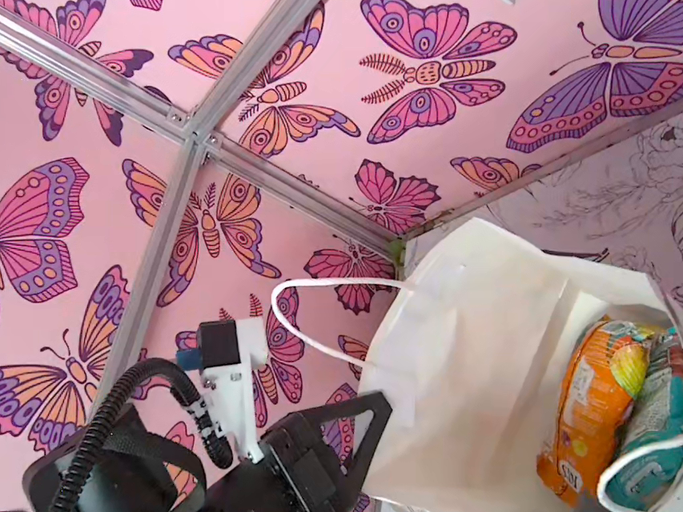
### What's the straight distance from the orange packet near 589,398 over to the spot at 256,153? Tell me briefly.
Approximately 0.575 m.

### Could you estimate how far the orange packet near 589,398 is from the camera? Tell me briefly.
The camera is 0.465 m from the orange packet near 589,398.

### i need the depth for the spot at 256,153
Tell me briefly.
The camera is 0.848 m from the spot at 256,153.

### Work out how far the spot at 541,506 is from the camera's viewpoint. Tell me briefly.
Somewhere near 0.468 m.

